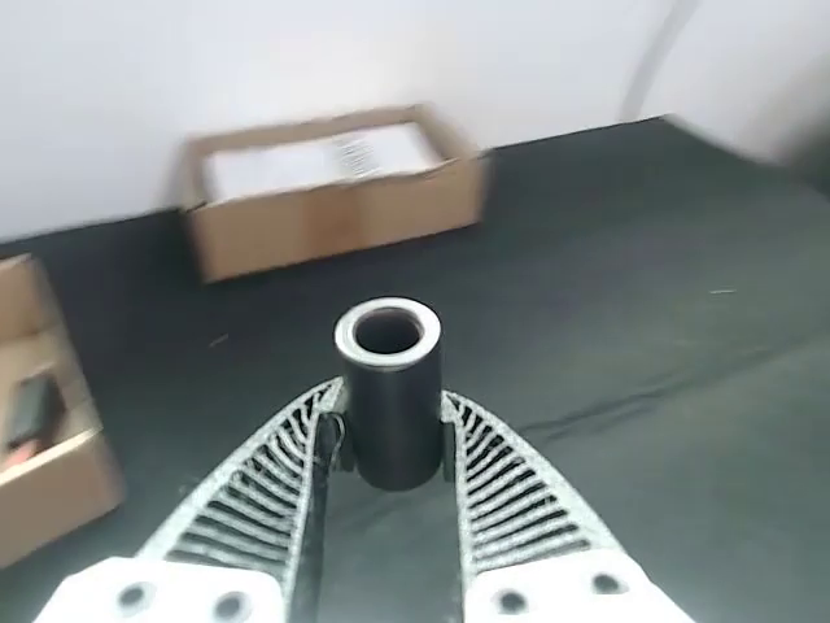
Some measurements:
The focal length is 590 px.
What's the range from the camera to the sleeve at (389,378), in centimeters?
~10.5 centimeters.

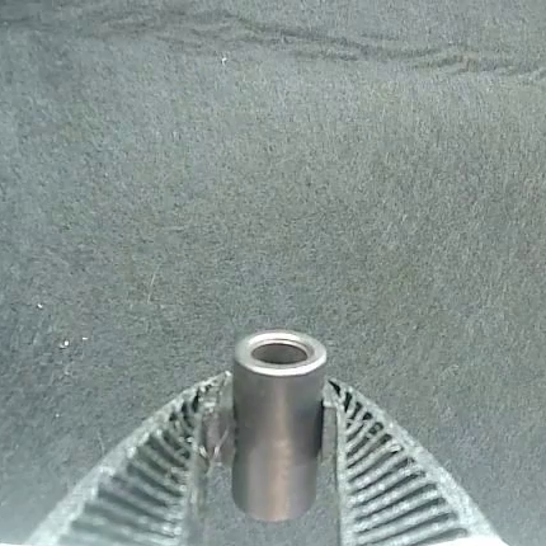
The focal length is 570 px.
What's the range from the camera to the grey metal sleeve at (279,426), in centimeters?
~11.7 centimeters.

